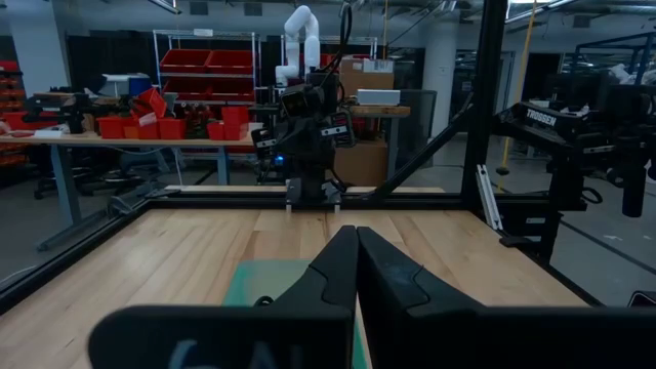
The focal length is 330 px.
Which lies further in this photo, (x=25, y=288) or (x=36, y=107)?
(x=36, y=107)

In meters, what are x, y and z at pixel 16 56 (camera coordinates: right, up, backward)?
(-4.112, 1.722, -4.326)

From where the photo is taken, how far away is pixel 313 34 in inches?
83.65

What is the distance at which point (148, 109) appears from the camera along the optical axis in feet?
7.202

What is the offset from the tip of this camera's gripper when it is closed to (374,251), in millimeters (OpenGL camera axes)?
(1, 3, 24)

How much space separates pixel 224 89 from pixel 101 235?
3.320 m

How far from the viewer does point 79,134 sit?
2.346m

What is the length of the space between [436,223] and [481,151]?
0.665 ft

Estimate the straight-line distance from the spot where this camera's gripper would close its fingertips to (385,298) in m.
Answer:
0.036

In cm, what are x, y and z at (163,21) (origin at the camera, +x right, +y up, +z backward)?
(-221.0, 221.4, -436.0)

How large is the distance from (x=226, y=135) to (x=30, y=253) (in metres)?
1.674

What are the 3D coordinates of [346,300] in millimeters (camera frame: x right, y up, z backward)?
(3, -21, -62)

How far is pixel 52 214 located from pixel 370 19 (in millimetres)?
4397

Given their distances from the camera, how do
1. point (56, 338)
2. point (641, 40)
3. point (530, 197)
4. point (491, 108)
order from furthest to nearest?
point (641, 40) → point (530, 197) → point (491, 108) → point (56, 338)

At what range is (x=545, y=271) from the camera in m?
0.523

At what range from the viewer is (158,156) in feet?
10.416

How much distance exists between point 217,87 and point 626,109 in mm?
3621

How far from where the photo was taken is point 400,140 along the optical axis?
2959 millimetres

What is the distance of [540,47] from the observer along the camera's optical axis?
4826 millimetres

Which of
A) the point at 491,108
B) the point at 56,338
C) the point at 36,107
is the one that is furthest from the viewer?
the point at 36,107

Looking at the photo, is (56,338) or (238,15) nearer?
(56,338)

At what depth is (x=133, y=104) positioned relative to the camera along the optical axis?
2213 millimetres

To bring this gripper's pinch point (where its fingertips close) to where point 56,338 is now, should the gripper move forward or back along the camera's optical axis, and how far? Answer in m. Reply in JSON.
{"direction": "forward", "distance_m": 0.256}

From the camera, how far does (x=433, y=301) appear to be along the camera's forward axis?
0.061 m

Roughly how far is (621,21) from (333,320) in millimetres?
6622

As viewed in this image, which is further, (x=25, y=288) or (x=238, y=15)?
(x=238, y=15)

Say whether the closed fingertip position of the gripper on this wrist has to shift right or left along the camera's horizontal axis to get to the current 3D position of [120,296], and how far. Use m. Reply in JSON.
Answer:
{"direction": "left", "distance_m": 0.292}
